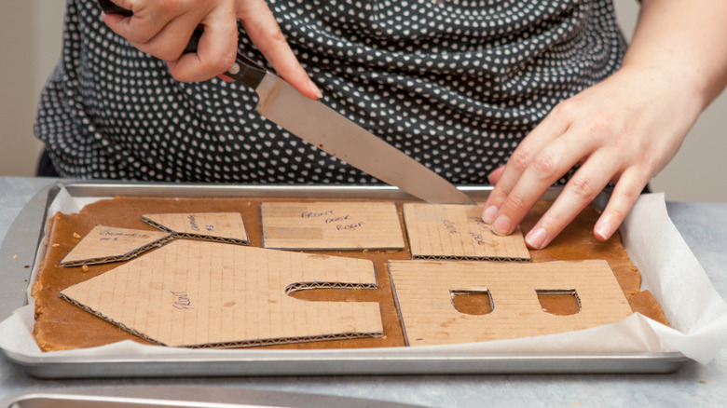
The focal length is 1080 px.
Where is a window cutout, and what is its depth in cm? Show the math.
Pixel: (472, 301)
Opposite edges: (449, 295), (494, 305)
Size in pixels = √((494 - 449)² + (305 - 295)²) = 46 px
True size ≈ 3.1 cm
Depth = focal length · true size / size in pixels = 1080 · 3.1 / 46 = 72.8 cm
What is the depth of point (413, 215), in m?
0.838
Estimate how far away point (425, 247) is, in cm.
79.5
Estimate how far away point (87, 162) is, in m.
0.922
